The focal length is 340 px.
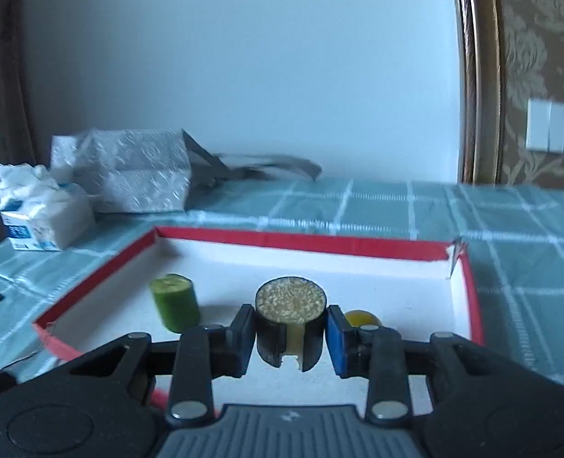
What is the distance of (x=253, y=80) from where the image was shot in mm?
678

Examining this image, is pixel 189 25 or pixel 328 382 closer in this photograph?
pixel 328 382

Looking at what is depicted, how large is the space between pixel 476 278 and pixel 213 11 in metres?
0.712

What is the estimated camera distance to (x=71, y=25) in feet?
2.373

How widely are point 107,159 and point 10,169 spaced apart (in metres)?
0.164

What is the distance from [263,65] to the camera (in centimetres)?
65.8

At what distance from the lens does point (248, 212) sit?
462mm

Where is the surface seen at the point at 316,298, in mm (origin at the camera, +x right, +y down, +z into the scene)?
(13, 27, 130)

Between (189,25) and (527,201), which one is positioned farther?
(189,25)

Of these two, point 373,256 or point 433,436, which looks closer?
point 433,436

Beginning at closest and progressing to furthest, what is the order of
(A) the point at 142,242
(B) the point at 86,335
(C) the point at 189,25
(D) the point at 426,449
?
(D) the point at 426,449
(B) the point at 86,335
(A) the point at 142,242
(C) the point at 189,25

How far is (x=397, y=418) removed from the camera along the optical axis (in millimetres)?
54

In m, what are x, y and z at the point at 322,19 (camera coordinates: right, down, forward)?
(0.079, -0.415, 0.582)

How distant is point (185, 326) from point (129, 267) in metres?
0.118

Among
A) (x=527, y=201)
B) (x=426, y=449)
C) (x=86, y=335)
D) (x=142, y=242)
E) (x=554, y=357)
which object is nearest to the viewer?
(x=426, y=449)

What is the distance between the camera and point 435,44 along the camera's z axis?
0.539 metres

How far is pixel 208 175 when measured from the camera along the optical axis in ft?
1.759

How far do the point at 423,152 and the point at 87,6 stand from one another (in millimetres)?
952

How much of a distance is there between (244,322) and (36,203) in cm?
43.9

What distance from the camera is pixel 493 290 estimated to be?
25.7 cm

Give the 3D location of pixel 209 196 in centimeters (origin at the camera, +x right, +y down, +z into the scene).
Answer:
(-11.5, -5.2, 53.2)

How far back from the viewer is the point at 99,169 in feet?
1.612

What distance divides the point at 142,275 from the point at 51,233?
190 mm
